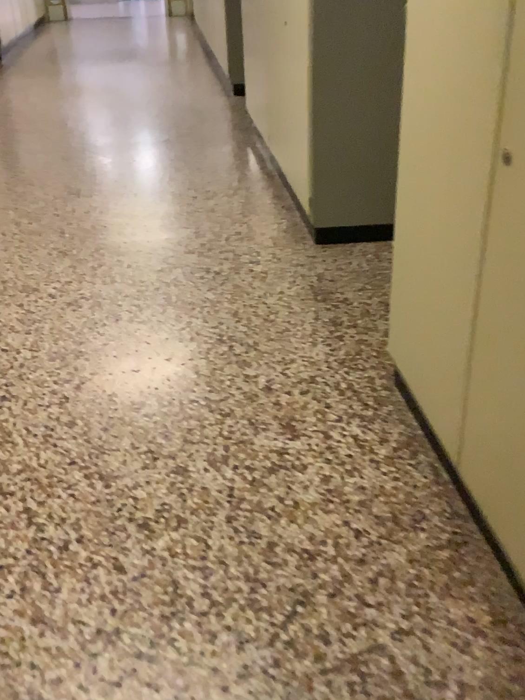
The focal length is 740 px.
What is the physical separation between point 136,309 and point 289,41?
1.58m

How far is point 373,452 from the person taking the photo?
86.2 inches

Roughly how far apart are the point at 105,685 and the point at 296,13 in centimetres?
297

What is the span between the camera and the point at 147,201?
14.1 feet

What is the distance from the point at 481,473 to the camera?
1720 millimetres

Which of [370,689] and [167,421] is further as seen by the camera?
[167,421]

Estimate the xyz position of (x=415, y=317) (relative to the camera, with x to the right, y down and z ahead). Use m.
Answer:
(0.44, -0.10, 2.13)

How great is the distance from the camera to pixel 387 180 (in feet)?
11.2

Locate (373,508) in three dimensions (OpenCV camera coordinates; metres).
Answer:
(0.30, 0.42, 1.98)

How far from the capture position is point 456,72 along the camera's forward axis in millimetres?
1615

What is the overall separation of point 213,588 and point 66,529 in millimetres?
453

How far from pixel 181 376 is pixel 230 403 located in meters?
0.26

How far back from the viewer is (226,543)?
1891mm

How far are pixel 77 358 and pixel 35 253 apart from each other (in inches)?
45.0

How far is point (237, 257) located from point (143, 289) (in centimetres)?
52

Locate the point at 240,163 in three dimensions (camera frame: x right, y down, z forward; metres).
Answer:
(-0.14, -1.25, 4.93)

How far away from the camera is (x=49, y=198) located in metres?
4.41

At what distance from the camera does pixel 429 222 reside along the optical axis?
192cm

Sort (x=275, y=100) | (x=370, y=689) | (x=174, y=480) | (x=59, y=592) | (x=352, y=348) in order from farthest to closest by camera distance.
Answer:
(x=275, y=100)
(x=352, y=348)
(x=174, y=480)
(x=59, y=592)
(x=370, y=689)

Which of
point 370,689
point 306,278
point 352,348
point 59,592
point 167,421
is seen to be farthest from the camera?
point 306,278

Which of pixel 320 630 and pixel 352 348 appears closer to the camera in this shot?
pixel 320 630

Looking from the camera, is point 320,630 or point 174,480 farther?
point 174,480

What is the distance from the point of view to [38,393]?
2.56m
